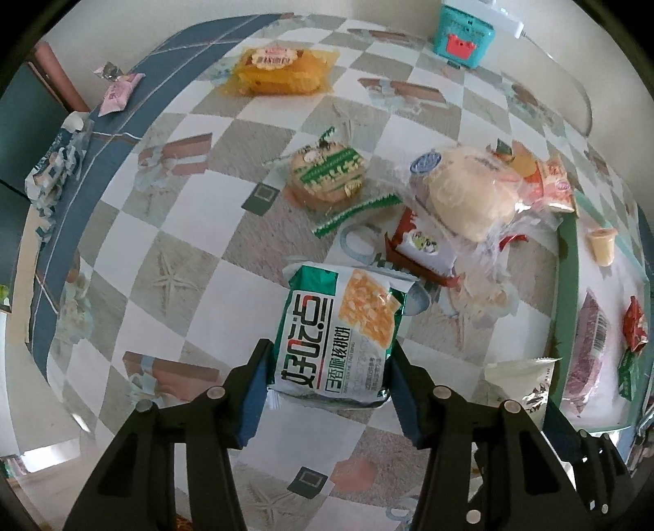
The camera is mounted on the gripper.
Could you estimate how far the point at [110, 266] is from the camera (m)? Number only. 0.161
Could you estimate how far the point at [217, 309] is from the camera (m)? Number only. 0.155
Could you estimate how far the point at [526, 270] is from the camera (m)? Number only. 0.160
Could you estimate how far the point at [473, 283] is from the camera (m)? Number only. 0.158
